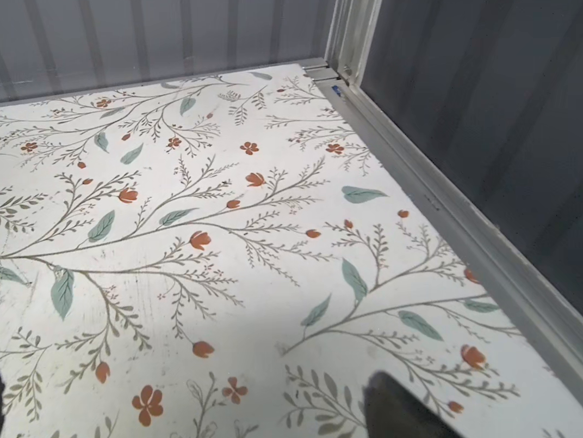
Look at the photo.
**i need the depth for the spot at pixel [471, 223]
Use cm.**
34.6 centimeters

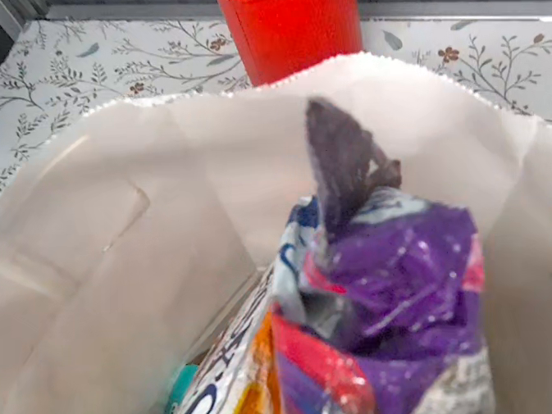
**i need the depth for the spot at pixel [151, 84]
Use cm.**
59.7 centimeters

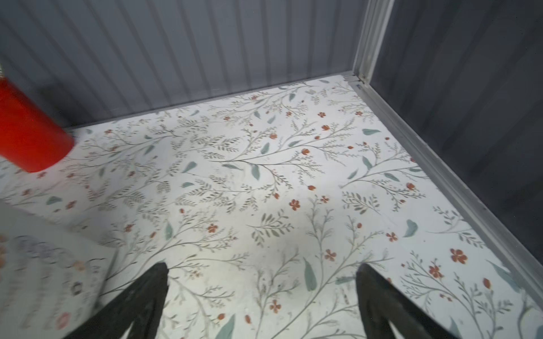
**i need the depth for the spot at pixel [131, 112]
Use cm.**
54.0 centimeters

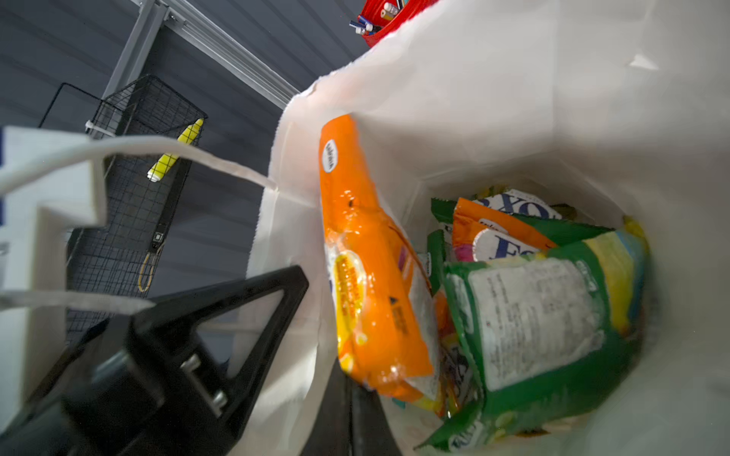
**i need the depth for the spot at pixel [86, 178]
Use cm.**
9.3 centimeters

